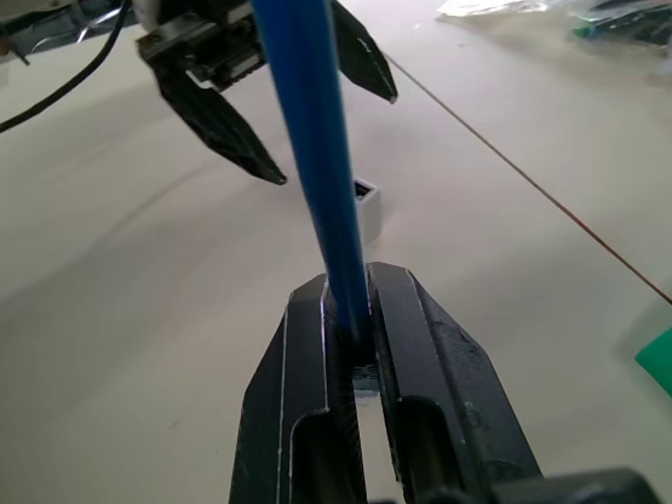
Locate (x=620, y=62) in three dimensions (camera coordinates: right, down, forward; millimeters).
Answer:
(233, -155, 404)

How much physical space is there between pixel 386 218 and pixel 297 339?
0.734ft

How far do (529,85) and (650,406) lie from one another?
10.33 inches

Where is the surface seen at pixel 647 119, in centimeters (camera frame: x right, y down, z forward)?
(22.2, -9.4, 35.1)

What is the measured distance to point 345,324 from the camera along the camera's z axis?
0.075 meters

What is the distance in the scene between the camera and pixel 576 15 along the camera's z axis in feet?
1.429

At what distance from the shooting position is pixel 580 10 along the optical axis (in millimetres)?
418

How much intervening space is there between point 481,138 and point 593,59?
15.4cm

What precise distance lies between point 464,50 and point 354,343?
409 millimetres

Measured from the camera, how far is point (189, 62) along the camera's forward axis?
0.674 ft

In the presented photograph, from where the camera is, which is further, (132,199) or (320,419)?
(132,199)

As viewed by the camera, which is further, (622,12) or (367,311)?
(622,12)

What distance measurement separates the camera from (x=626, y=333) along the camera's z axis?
235mm

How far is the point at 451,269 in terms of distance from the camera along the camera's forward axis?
26.6 centimetres

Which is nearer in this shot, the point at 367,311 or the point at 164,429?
the point at 367,311

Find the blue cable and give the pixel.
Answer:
[305, 133]

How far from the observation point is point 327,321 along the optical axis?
0.256ft

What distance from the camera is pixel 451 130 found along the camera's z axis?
0.350 meters
